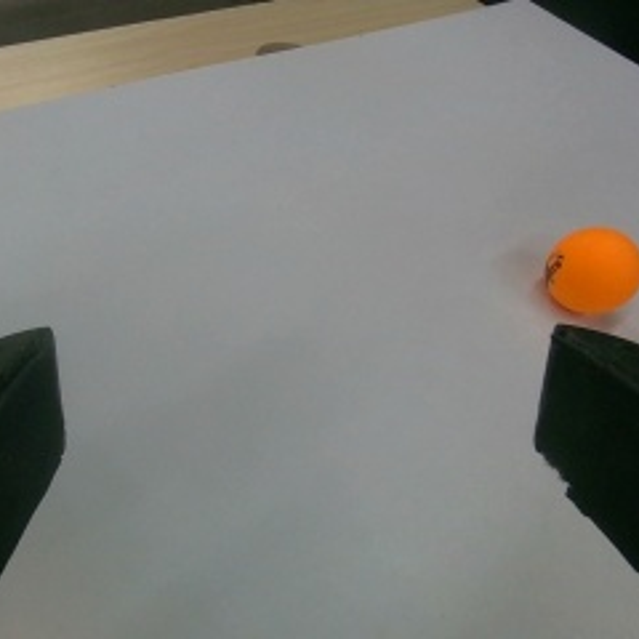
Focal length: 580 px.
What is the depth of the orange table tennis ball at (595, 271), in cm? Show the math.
Real size ≈ 3.8 cm
Edge pixels: (595, 227), (595, 312)
Size in pixels = 312 - 227 = 85 px
Depth = focal length * real size / size in pixels = 580 * 3.8 / 85 = 25.9 cm
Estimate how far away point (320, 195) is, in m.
0.305
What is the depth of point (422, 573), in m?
0.192
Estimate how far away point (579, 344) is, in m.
0.073
